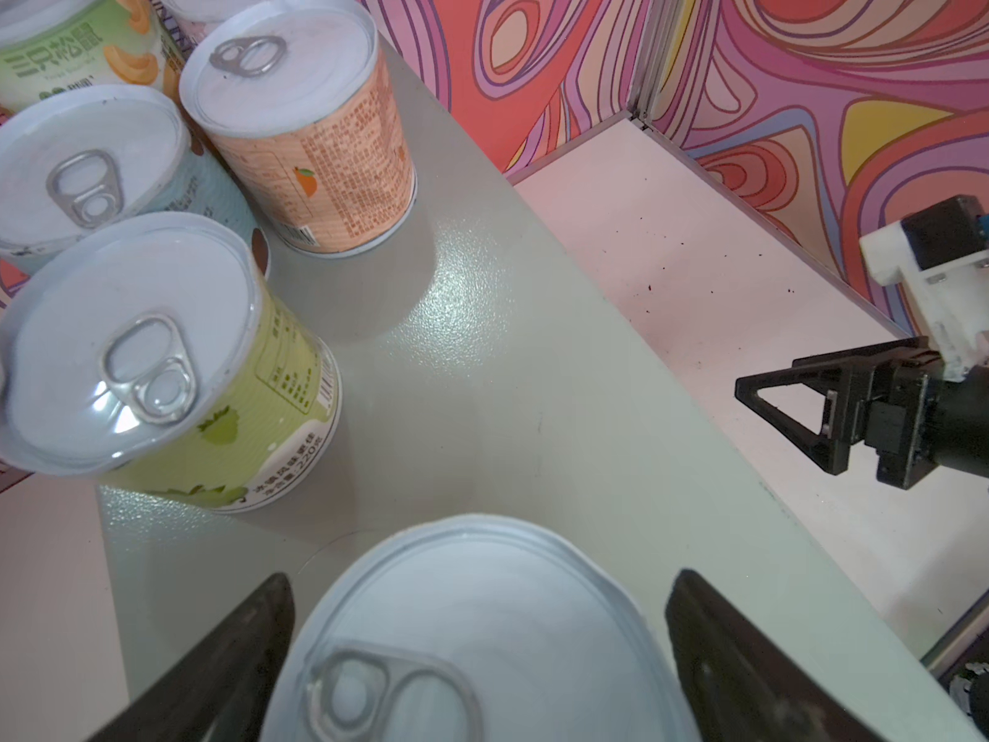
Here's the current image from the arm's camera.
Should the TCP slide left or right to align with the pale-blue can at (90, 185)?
Left
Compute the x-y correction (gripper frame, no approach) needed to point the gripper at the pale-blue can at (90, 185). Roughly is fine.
Left: 13 cm; up: 8 cm
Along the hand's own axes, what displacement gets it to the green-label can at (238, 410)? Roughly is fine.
Left: 6 cm; up: 3 cm; forward: 3 cm
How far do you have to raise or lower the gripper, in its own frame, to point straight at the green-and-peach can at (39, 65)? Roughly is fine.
Up: 11 cm
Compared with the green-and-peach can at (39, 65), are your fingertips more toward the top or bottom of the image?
Bottom
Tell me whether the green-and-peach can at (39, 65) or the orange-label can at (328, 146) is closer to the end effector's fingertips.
The orange-label can
